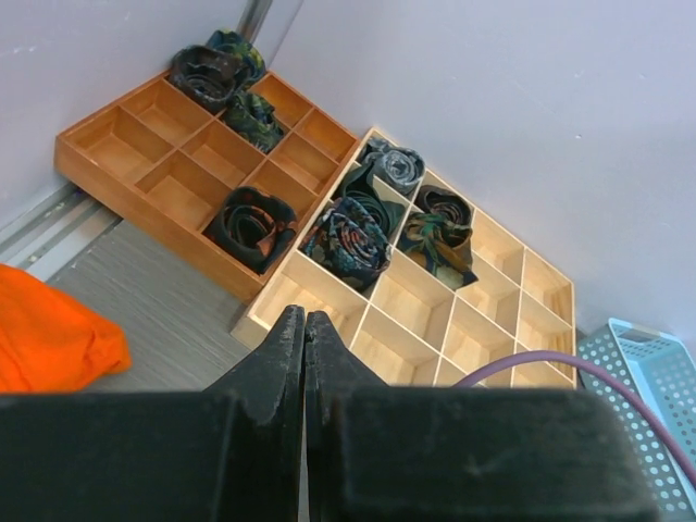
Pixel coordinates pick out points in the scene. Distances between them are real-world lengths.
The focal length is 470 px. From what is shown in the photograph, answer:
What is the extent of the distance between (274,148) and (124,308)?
0.947 feet

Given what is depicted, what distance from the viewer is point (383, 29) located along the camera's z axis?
26.70 inches

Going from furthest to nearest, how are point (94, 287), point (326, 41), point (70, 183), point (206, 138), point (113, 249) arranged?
point (326, 41) → point (206, 138) → point (70, 183) → point (113, 249) → point (94, 287)

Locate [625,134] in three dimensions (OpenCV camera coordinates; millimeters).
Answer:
(380, -174, 673)

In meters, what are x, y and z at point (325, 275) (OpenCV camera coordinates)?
(-0.027, 0.017, 0.549)

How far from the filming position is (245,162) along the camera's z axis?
59.2cm

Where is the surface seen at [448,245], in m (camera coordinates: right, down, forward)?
(0.134, -0.021, 0.646)

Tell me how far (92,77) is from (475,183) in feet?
1.893

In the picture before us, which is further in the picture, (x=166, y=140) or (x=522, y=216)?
(x=522, y=216)

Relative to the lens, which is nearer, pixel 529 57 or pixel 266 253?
pixel 266 253

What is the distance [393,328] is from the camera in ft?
1.876

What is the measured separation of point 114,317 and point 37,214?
157 mm

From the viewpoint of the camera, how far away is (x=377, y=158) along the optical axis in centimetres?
72.9

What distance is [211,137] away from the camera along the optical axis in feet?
1.917

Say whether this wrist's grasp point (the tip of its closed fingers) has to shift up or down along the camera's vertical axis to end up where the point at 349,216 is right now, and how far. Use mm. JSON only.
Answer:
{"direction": "up", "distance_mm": 74}

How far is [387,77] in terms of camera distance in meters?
0.719

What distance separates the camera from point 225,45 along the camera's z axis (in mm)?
661

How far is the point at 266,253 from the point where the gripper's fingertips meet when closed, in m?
0.364

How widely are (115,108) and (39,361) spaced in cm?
30.7

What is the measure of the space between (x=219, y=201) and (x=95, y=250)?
0.152 m

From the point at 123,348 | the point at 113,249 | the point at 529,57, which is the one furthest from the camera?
the point at 529,57

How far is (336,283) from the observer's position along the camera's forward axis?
21.71 inches

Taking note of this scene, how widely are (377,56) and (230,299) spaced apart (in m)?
0.433

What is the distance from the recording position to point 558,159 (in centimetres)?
72.3

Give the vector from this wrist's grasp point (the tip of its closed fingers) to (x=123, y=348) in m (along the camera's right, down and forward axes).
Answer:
(-0.187, 0.060, 0.256)

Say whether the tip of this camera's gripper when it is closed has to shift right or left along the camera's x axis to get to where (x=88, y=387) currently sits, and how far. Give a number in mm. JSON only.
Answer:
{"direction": "left", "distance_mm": 210}

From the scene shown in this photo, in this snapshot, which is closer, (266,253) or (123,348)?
(123,348)
